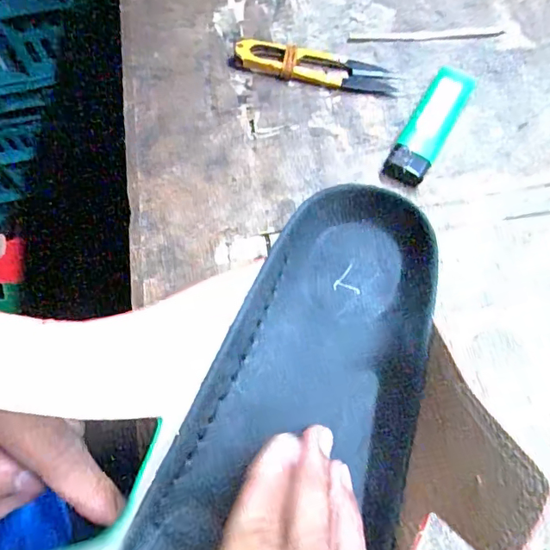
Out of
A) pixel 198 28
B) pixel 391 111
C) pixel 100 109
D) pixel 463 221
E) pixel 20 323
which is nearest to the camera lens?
pixel 20 323

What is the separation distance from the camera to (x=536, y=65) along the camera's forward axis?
309mm

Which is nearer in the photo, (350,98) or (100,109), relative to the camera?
(350,98)

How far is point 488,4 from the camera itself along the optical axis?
0.328 m

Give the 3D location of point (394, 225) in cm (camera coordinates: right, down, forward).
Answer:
(5.7, -2.4, 24.1)

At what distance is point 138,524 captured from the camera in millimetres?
203

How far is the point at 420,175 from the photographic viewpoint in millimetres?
275

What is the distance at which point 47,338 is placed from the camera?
165 mm

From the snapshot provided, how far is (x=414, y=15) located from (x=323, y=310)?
0.714 feet

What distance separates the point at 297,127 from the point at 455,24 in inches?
5.02

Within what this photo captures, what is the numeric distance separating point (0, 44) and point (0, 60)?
0.022 metres

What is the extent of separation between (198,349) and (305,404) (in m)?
0.055

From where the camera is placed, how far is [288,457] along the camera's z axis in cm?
19.1

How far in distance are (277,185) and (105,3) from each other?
0.367 metres

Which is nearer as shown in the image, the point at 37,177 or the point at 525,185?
the point at 525,185

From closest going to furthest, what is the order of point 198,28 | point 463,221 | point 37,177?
point 463,221 < point 198,28 < point 37,177

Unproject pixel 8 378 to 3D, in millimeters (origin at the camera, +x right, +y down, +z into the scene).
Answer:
(-85, 33, 161)

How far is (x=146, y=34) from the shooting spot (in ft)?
1.085

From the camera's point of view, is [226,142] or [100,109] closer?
[226,142]

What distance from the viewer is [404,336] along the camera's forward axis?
22.6 centimetres

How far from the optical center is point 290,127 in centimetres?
30.0

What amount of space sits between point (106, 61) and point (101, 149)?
0.149 metres

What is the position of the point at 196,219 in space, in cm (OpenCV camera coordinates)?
(-4.3, -3.0, 27.7)
